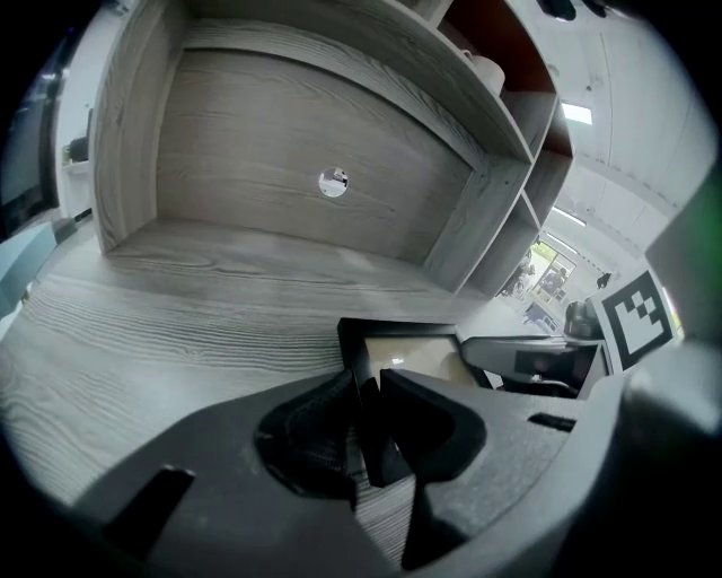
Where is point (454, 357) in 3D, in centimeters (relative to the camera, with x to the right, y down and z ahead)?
(8.6, 6.5, 14.1)

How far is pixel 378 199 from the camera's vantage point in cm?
31.2

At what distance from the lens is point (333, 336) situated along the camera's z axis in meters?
0.155

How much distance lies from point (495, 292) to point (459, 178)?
38.4 centimetres

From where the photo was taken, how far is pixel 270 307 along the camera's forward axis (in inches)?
5.99

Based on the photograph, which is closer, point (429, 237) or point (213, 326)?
point (213, 326)

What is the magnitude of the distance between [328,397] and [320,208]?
29.6cm

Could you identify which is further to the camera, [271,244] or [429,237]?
[429,237]

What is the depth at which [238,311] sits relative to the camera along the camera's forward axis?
133 millimetres

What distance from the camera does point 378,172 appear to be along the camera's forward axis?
27.8cm

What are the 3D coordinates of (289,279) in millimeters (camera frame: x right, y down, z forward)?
(-88, -10, 196)

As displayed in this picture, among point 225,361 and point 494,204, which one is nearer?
point 225,361

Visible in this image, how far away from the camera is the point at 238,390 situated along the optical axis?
8.7 centimetres

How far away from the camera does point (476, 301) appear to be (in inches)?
15.76

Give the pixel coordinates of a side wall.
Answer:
[113,113]

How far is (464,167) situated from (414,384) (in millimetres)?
456

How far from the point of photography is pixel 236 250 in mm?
199
